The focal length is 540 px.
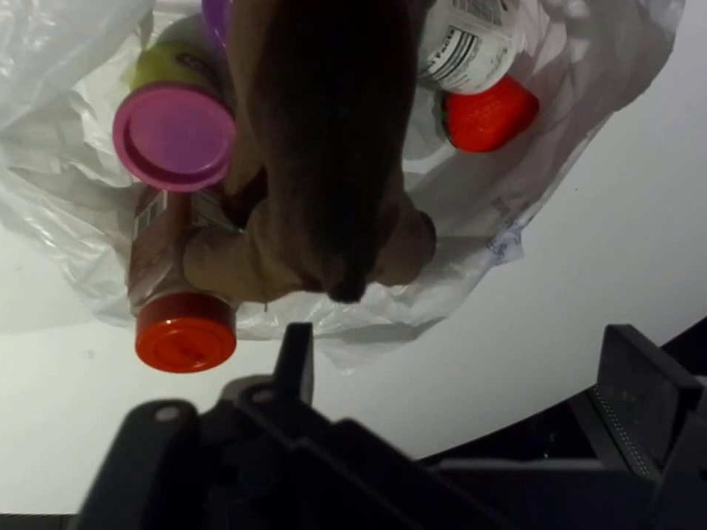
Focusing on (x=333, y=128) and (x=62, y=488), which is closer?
(x=333, y=128)

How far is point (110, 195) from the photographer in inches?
11.00

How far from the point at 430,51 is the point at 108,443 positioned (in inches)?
17.95

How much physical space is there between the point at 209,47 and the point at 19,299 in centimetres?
21.2

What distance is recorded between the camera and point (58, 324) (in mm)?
369

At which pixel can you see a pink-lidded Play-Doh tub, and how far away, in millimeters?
(174, 136), 227 millimeters

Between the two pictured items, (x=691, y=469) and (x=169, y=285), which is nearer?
(x=691, y=469)

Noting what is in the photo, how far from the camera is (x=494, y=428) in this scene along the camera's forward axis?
2.245 feet

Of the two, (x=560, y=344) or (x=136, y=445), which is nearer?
(x=136, y=445)

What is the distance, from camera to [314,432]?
0.317ft

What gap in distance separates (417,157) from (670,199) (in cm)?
23.5

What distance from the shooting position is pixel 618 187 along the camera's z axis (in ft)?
1.298

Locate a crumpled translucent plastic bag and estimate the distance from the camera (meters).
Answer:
(46, 82), 0.206 meters

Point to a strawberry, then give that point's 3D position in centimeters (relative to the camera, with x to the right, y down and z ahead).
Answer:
(491, 114), at (6.9, -7.5, 26.9)

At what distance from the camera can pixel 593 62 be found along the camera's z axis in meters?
0.238

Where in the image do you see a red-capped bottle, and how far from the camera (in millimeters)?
(185, 343), 238 millimeters

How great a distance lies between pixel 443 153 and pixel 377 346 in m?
0.119

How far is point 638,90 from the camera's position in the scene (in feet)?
0.649

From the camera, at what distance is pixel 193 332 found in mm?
234

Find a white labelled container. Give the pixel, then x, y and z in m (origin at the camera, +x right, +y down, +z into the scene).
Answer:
(473, 48), at (0.051, -0.091, 0.228)

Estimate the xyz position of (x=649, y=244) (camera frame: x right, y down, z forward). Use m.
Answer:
(0.252, -0.017, 0.458)

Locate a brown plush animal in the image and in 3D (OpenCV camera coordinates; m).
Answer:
(333,147), at (-0.005, -0.028, 0.129)

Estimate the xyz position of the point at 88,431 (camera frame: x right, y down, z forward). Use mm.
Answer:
(-234, 147, 477)
